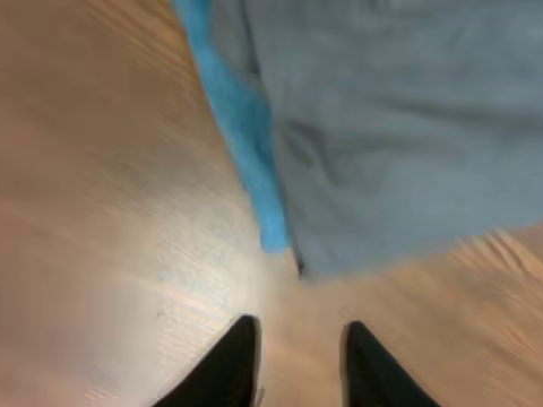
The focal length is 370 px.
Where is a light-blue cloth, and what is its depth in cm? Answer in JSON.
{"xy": [241, 124], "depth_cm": 21.9}
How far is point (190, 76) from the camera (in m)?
0.209
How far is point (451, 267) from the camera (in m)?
0.261
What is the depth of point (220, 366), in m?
0.066
